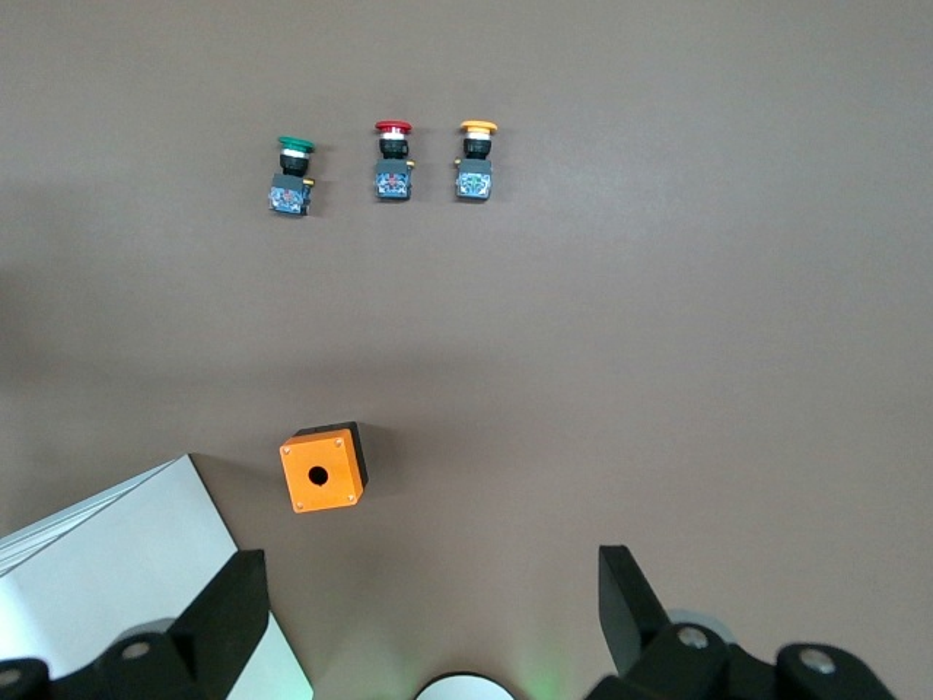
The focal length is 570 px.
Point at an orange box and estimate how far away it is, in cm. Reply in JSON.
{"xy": [322, 458], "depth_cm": 61.0}
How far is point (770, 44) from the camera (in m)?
0.58
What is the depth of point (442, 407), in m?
0.66
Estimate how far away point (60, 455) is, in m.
0.69
